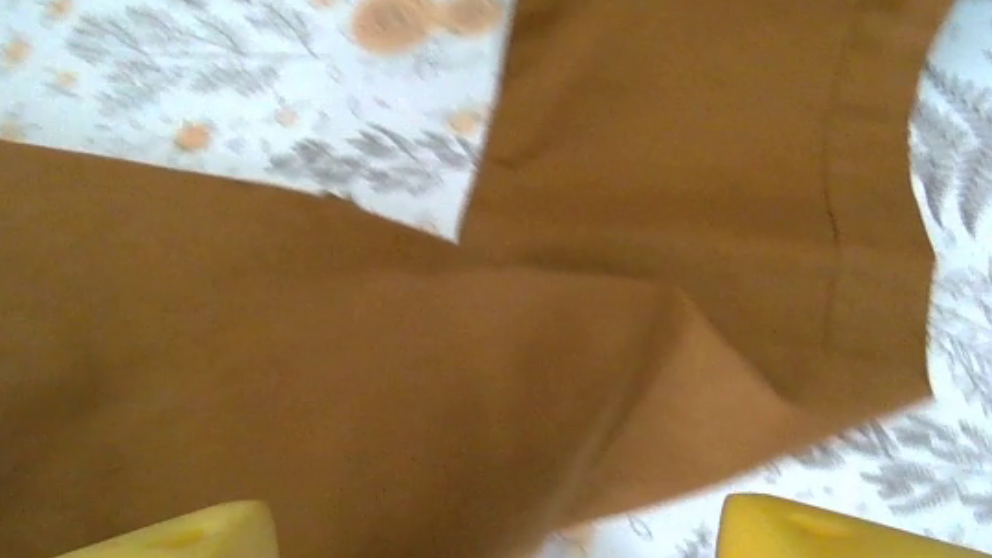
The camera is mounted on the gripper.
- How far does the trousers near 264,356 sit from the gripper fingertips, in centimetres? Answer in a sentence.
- Distance from the claw tips to the trousers near 264,356 is estimated at 21.7cm.
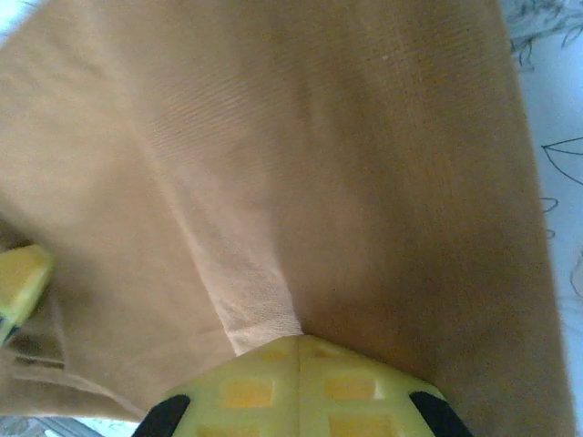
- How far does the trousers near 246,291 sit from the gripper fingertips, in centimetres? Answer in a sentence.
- Distance from the claw tips to the trousers near 246,291 is estimated at 4.0cm.
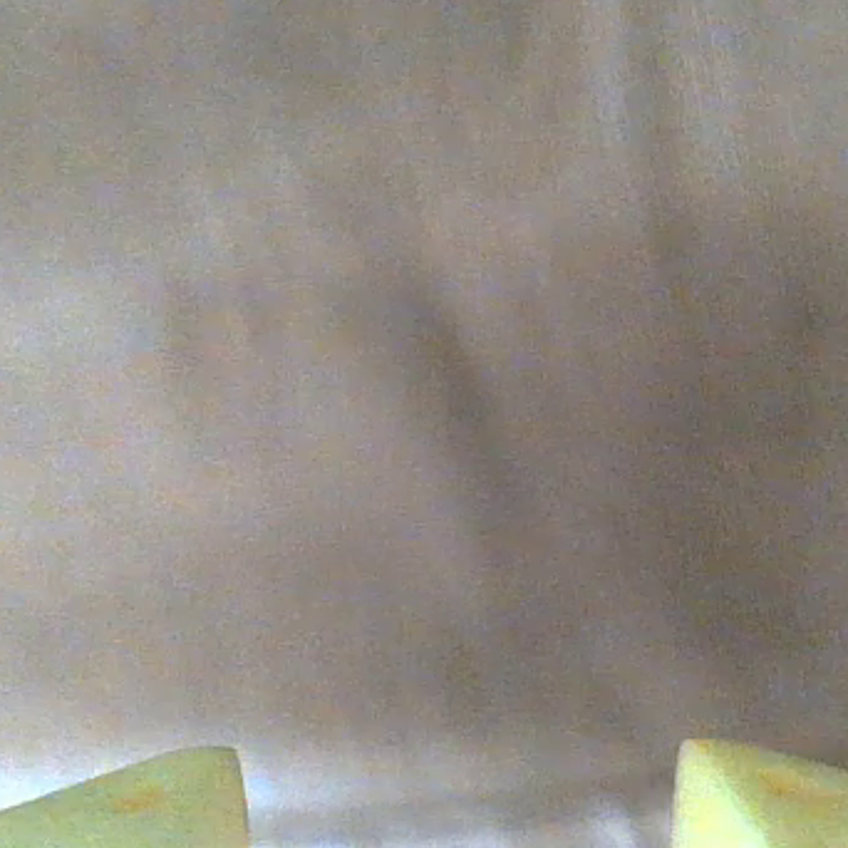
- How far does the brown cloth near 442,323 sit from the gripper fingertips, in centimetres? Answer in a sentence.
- Distance from the claw tips to the brown cloth near 442,323 is estimated at 5.7cm.
